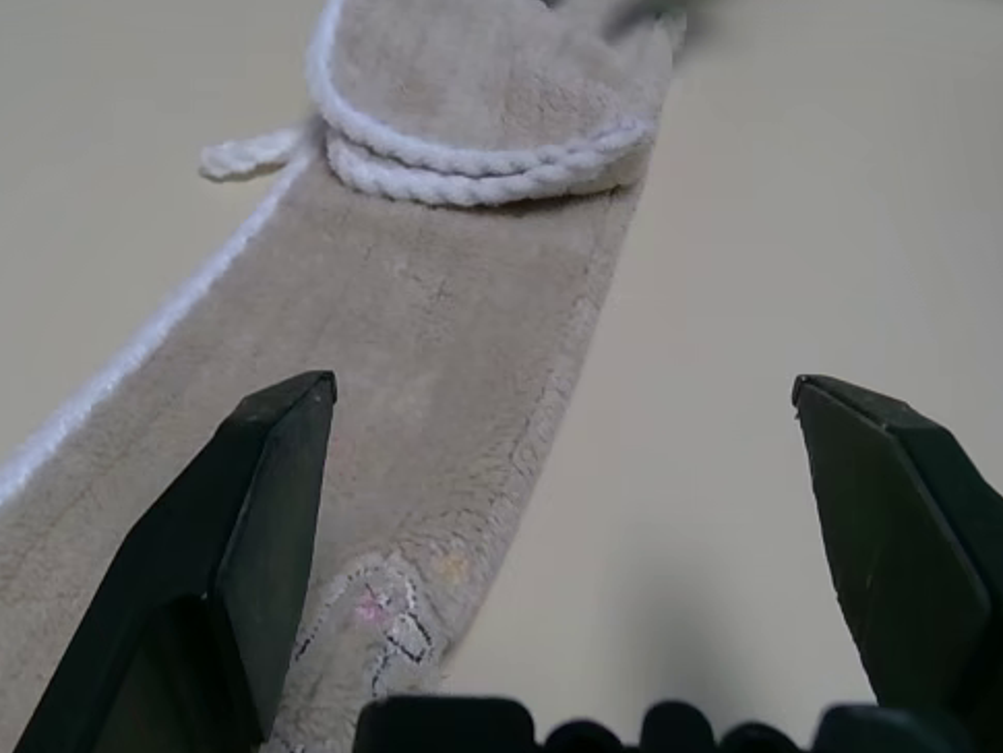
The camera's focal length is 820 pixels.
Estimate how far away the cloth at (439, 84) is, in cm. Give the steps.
True size ≈ 12.4 cm
Edges: (310, 59), (655, 126)
Apparent size = √((655 − 310)² + (126 − 59)²) = 351 px
Depth = focal length × true size ÷ apparent size = 820 × 12.4 ÷ 351 = 29.0 cm
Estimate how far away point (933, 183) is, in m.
0.268
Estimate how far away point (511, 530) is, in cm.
18.8
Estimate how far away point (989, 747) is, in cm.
7.8
